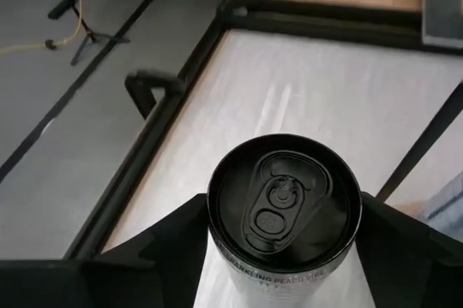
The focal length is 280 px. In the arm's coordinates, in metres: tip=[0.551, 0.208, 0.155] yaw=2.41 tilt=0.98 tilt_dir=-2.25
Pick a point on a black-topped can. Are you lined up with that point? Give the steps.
Black-topped can: at (281, 201)
Spot straight below the gripper: (274, 204)
Gap right in the picture ≈ 0.003 m
Gap up in the picture ≈ -0.003 m
Picture right, in the arm's axes = (cos(yaw), sin(yaw)) = (cos(2.41), sin(2.41)) = (-0.744, 0.668)
Picture up, in the arm's axes = (-sin(yaw), cos(yaw)) = (-0.668, -0.744)
Move = gap right × picture right + gap up × picture up = 0.003 × (-0.744, 0.668) + (-0.003) × (-0.668, -0.744) = (0.000, 0.004) m
Target = tip + move = (0.551, 0.208) + (0.000, 0.004) = (0.551, 0.212) m
Distance to move = √(0.000² + 0.004²) = 0.004 m
Lined up (within 0.02 m)? 0.004 < 0.02, so yes
